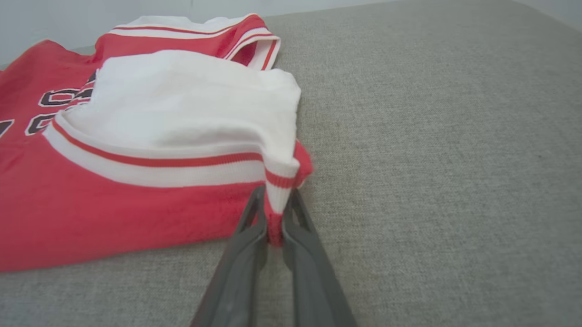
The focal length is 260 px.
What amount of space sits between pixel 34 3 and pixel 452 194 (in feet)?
2.335

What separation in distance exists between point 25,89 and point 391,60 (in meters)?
0.304

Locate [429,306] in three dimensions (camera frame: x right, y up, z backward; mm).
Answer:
(49, -50, -86)

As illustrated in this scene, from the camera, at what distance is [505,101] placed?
159mm

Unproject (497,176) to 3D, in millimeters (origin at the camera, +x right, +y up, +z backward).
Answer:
(97, -6, -121)

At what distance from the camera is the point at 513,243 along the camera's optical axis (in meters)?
0.100

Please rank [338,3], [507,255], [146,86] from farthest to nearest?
[338,3], [146,86], [507,255]

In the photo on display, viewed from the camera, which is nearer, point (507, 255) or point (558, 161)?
point (507, 255)

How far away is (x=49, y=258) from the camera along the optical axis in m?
0.109

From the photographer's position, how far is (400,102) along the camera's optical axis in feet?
0.535

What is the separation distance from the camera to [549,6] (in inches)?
18.52

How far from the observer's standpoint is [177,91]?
155mm

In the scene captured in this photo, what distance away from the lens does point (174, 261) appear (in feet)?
0.347

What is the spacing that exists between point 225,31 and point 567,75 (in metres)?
0.263

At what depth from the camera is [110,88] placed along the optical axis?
6.28 inches

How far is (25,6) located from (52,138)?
55.4 cm

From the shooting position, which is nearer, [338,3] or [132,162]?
[132,162]

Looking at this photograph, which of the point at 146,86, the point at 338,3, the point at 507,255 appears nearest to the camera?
the point at 507,255

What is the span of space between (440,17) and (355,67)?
0.473 ft

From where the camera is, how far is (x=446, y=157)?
13.1 cm

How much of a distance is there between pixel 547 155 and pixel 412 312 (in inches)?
4.37

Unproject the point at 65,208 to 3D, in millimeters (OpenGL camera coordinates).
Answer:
(-109, -21, -119)

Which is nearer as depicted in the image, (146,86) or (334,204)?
(334,204)
